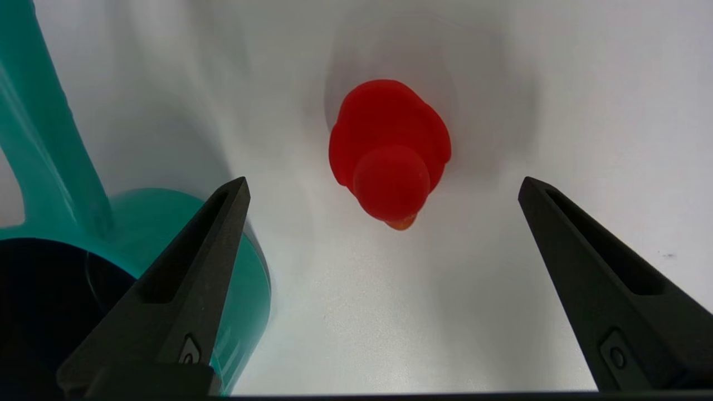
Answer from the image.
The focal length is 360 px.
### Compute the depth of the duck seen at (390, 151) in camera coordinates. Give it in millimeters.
122 mm.

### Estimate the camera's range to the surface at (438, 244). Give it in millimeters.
165 mm.

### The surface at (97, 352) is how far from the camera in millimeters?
62 mm.

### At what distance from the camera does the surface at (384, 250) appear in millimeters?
169 mm.

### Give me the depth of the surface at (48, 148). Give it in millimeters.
100 mm.

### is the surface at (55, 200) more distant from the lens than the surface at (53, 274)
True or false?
False.

